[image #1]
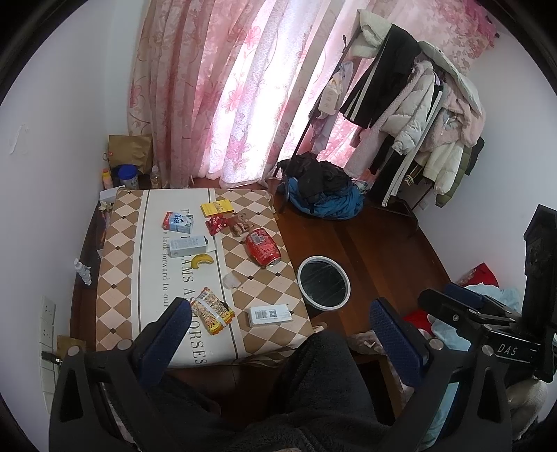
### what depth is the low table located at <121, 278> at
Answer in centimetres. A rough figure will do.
Measured from the camera, the low table located at <121, 278> is 43 centimetres away.

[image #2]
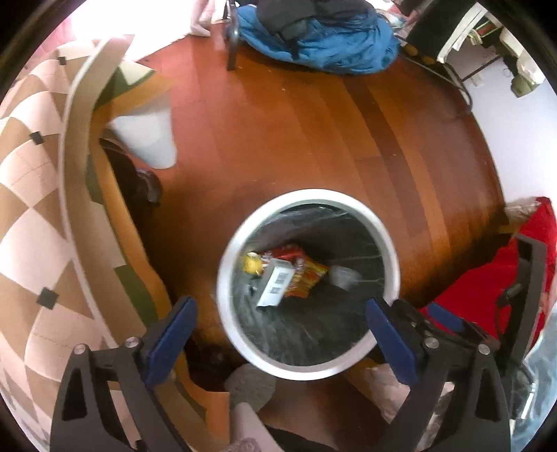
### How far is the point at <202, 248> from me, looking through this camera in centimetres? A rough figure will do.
The depth at the point at <202, 248> is 49 centimetres.

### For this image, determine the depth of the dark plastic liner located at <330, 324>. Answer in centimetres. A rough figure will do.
In this image, the depth of the dark plastic liner located at <330, 324> is roughly 32 centimetres.

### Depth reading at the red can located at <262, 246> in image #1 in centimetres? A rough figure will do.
The red can located at <262, 246> in image #1 is at a depth of 59 centimetres.

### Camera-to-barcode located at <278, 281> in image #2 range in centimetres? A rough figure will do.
From the lens, the barcode located at <278, 281> in image #2 is about 39 centimetres away.

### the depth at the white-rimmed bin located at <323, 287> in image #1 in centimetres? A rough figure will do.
The depth at the white-rimmed bin located at <323, 287> in image #1 is 99 centimetres.

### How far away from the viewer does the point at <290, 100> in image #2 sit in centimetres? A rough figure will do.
The point at <290, 100> in image #2 sits 57 centimetres from the camera.

